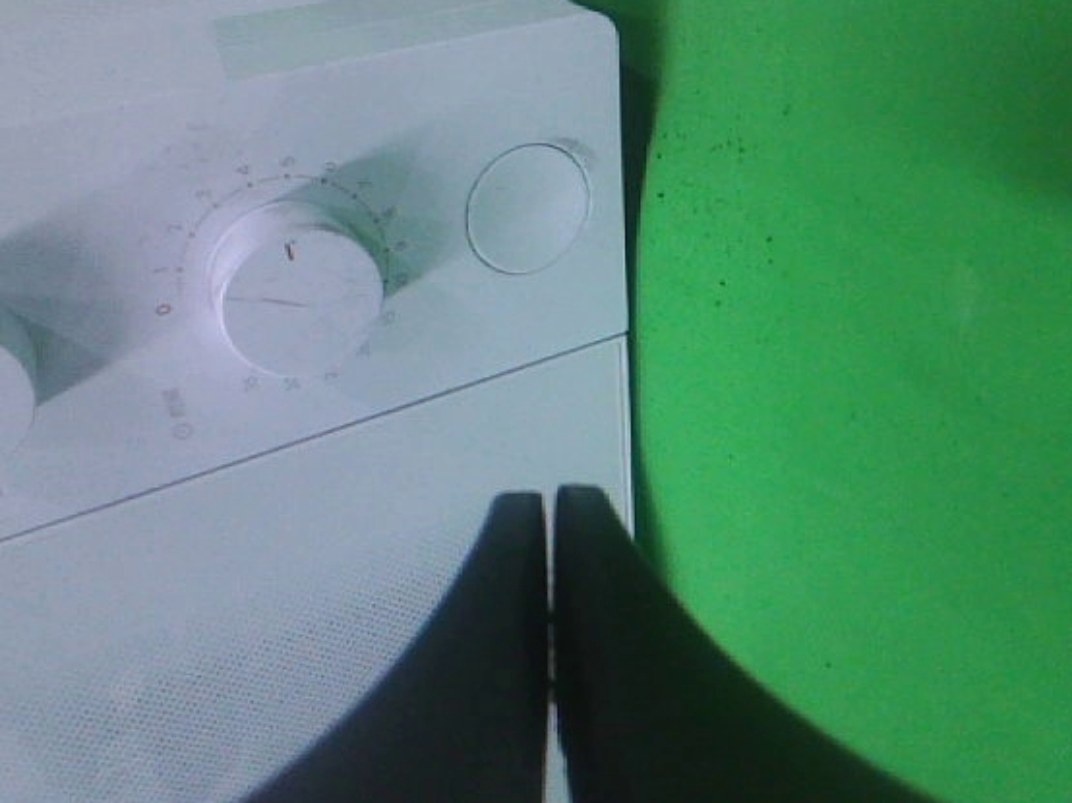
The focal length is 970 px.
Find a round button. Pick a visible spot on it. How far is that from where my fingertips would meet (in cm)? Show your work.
Where the fingertips would meet: at (528, 560), depth: about 12.0 cm
Round button: at (527, 206), depth: about 24.5 cm
Ahead = object depth - fingertip depth = 24.5 - 12.0 = 12.5 cm
Right of the fingertips: about 0.0 cm
Down from the fingertips: about -5.7 cm
Straight-line distance = sqrt(ahead^2 + right^2 + down^2) = sqrt(12.5^2 + 0.0^2 + (-5.7)^2) = 13.7 cm
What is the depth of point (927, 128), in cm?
18.3
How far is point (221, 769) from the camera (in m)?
0.28
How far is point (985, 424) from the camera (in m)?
0.18
